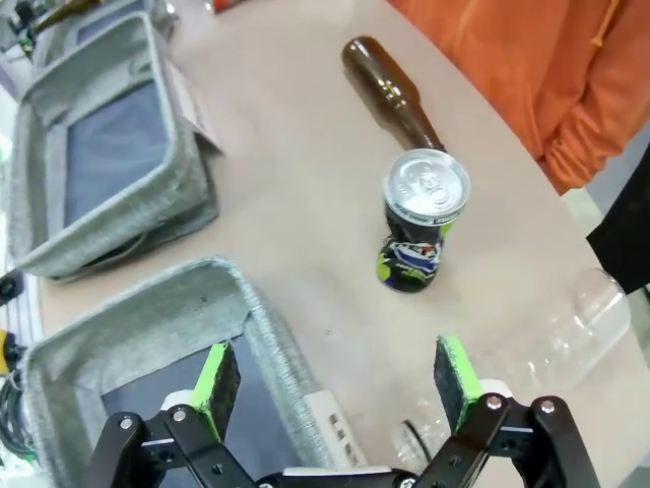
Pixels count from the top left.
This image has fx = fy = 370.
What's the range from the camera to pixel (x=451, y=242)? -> 34.8 centimetres.
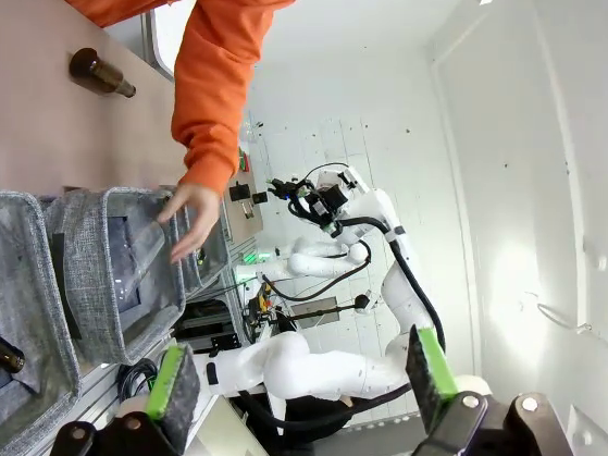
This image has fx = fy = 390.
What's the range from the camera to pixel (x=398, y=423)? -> 383.0 centimetres.
